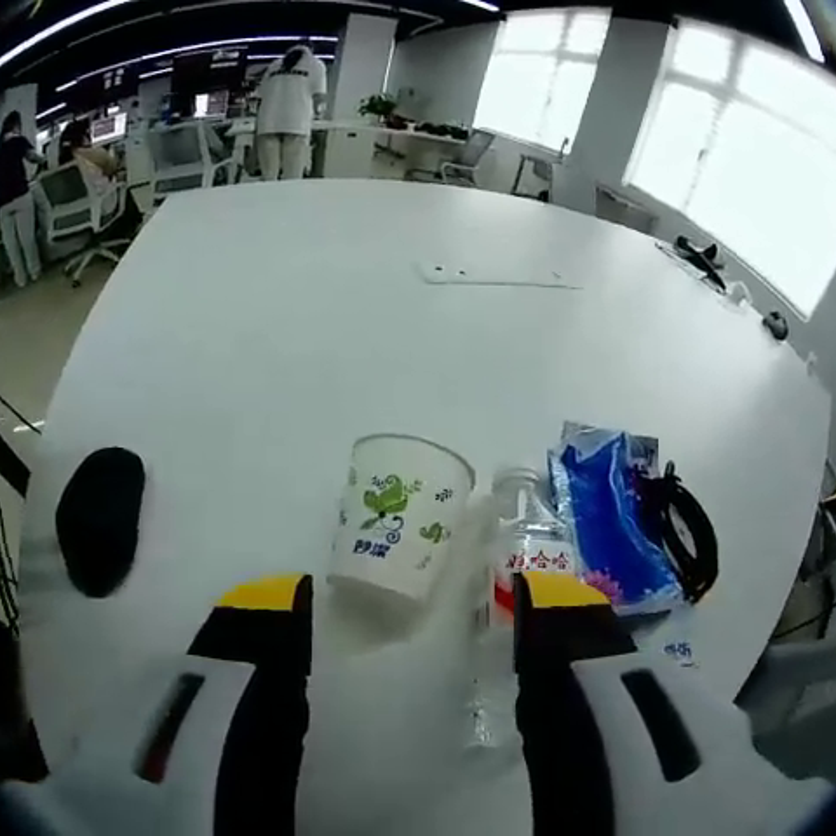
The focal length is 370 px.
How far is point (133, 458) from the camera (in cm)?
19.7
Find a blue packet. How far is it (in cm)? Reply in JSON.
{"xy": [598, 462], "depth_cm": 24.6}
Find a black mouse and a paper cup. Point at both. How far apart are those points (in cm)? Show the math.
Black mouse: pixel (101, 488), depth ~ 17.1 cm
Paper cup: pixel (408, 488), depth ~ 17.7 cm
Difference across the image ~ 20.0 cm
Depth difference = 17.7 - 17.1 = 0.6 cm
Distance = sqrt(difference across the image**2 + depth difference**2) = sqrt(20.0**2 + 0.6**2) = 20.0 cm
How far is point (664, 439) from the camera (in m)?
0.33
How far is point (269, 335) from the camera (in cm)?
32.9
